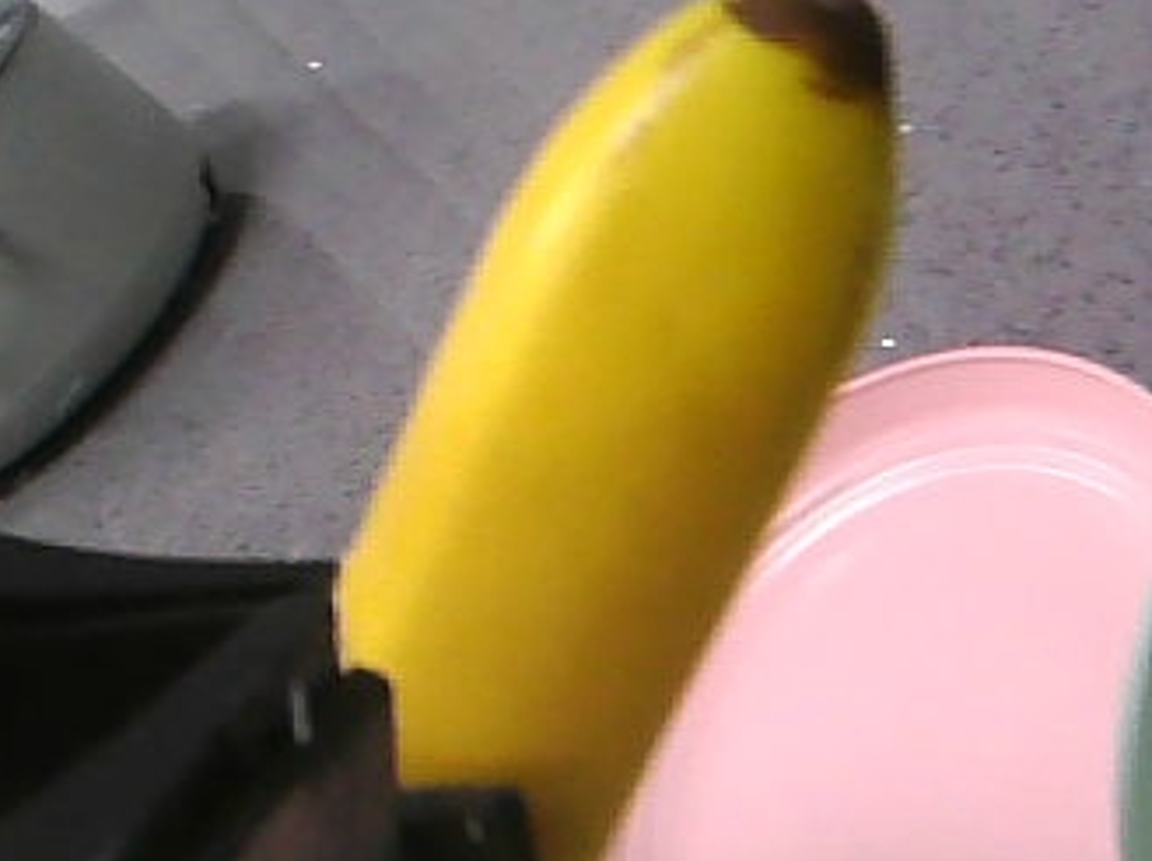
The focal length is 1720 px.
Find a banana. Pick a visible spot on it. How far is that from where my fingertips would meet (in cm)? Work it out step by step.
Where the fingertips would meet: at (832, 709), depth: about 11.7 cm
Banana: at (670, 295), depth: about 15.7 cm
Ahead = object depth - fingertip depth = 15.7 - 11.7 = 4.0 cm
Right of the fingertips: about -1.4 cm
Down from the fingertips: about -2.6 cm
Distance = sqrt(ahead^2 + right^2 + down^2) = sqrt(4.0^2 + (-1.4)^2 + (-2.6)^2) = 5.0 cm
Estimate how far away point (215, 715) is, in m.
0.094
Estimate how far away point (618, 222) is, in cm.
15.7
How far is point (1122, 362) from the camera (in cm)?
46.0
